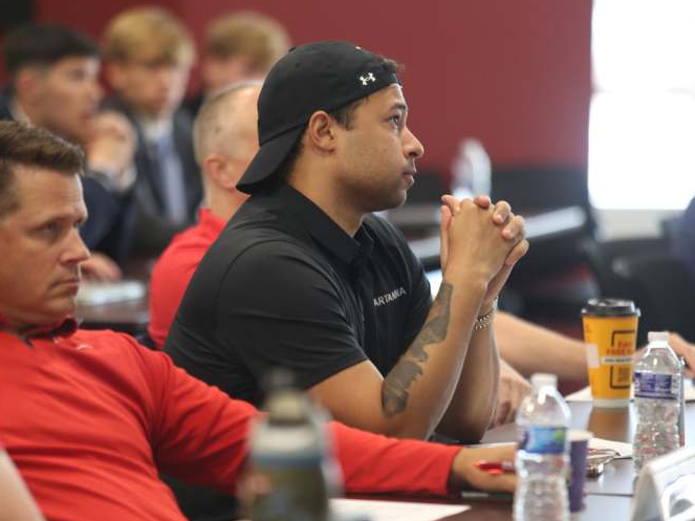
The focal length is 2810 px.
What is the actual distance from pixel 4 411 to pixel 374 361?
1.51 meters

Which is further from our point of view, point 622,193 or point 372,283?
point 622,193

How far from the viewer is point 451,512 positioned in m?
3.83

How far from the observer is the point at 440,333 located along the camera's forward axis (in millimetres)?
4788

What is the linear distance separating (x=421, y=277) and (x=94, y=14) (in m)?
10.1

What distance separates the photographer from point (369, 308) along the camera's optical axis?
521 cm

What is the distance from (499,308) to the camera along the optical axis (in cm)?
1078

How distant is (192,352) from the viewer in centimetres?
493

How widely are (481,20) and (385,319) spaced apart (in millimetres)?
9941

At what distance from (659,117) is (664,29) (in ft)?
1.82

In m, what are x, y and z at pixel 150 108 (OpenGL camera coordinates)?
(-0.88, 0.68, -12.51)

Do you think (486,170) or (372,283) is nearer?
(372,283)

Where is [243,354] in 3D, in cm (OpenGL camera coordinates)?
(-18, -16, -477)

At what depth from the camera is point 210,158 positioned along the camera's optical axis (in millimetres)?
6694

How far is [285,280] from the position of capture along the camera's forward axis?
4731mm

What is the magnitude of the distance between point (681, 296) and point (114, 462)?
4.53 metres

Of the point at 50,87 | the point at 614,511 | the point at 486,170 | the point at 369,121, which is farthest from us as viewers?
the point at 486,170

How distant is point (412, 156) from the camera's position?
5.17 metres

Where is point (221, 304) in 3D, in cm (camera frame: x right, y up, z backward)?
(-21, -8, -480)

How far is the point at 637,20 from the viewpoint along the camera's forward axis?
16.1m

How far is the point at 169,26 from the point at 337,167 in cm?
758

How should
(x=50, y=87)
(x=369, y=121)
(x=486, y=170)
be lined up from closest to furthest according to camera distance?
(x=369, y=121) < (x=50, y=87) < (x=486, y=170)

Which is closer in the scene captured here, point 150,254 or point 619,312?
point 619,312
